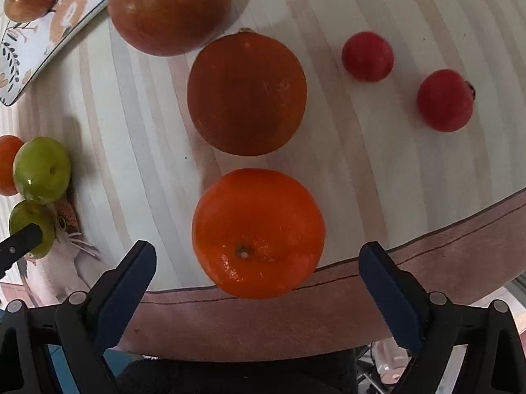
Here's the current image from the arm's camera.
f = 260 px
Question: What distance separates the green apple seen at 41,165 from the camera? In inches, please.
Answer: 5.5 in

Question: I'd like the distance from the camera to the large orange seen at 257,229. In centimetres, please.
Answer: 10.0 cm

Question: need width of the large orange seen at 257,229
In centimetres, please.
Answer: 6.0 cm

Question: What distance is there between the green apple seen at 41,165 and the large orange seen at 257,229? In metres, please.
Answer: 0.164 m

